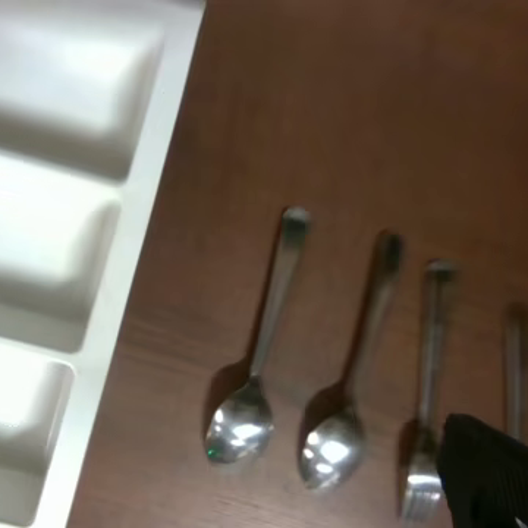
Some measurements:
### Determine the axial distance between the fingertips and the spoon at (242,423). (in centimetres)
approximately 17.6 cm

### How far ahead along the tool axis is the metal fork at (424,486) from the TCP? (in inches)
approximately 6.6 in

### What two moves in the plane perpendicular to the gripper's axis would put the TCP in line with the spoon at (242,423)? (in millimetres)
right by 23 mm and down by 162 mm

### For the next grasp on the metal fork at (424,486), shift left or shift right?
right

